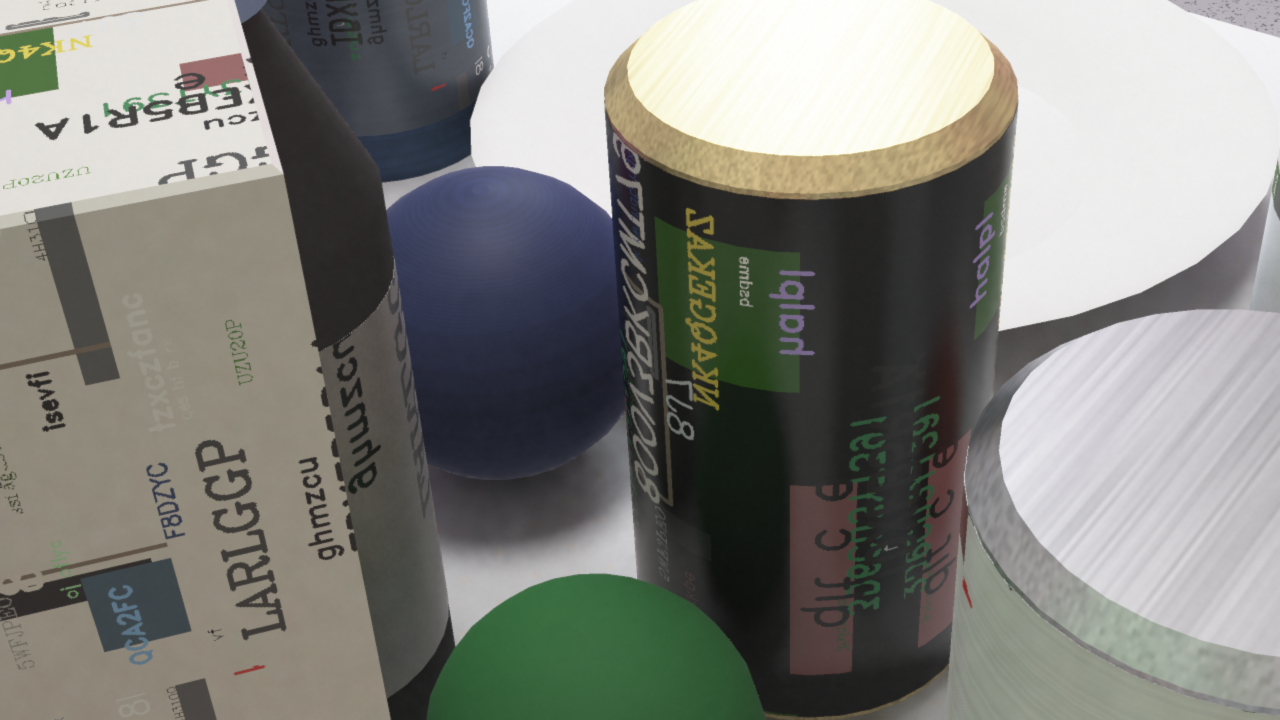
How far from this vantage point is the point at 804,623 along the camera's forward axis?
317mm

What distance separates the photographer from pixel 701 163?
0.269m

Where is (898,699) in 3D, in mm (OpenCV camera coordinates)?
(48, 63, 334)

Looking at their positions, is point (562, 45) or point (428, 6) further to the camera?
point (562, 45)

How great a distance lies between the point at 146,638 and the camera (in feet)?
0.596

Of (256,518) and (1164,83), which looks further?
(1164,83)

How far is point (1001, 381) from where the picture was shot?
1.365 feet

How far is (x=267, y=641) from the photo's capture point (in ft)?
0.612

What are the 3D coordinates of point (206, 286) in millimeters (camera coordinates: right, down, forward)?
(-38, -7, 160)

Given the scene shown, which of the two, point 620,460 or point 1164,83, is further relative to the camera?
point 1164,83

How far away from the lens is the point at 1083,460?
226 millimetres

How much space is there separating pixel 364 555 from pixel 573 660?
0.161 feet

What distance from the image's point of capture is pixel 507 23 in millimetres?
573

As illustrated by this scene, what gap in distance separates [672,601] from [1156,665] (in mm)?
105

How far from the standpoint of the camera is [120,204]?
15.3 centimetres

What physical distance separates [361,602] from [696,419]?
118 millimetres

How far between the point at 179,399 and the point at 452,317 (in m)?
0.188
